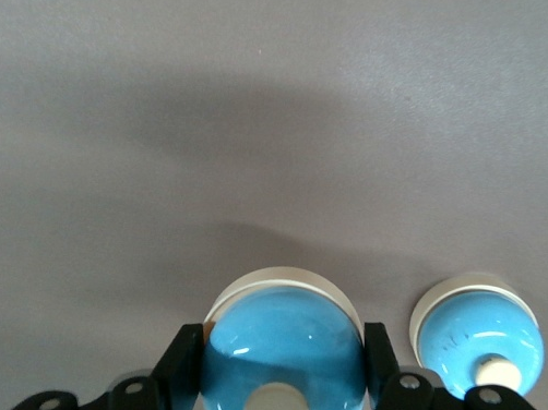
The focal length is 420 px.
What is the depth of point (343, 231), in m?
0.219
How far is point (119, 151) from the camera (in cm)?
21.8
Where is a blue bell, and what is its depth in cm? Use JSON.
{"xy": [283, 362], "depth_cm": 12.7}
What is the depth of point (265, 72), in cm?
20.6
